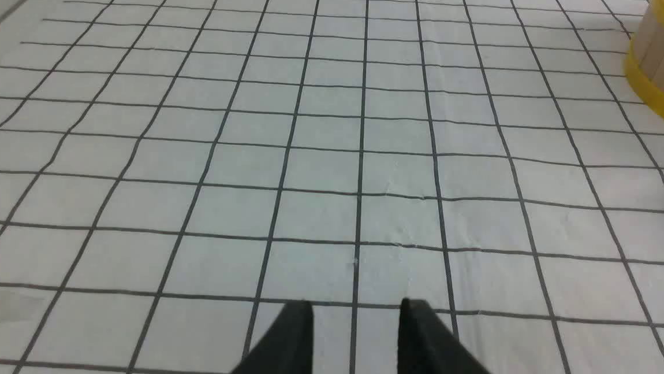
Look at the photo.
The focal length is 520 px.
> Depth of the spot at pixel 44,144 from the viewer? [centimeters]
33.5 cm, roughly.
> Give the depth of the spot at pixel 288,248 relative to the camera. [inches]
It's roughly 10.9 in from the lens.
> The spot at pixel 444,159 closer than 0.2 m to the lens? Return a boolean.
False
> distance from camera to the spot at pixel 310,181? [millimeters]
Depth: 314 mm.
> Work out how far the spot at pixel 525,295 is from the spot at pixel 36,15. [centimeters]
Around 46.3 cm.
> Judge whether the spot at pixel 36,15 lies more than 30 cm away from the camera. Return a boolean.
True
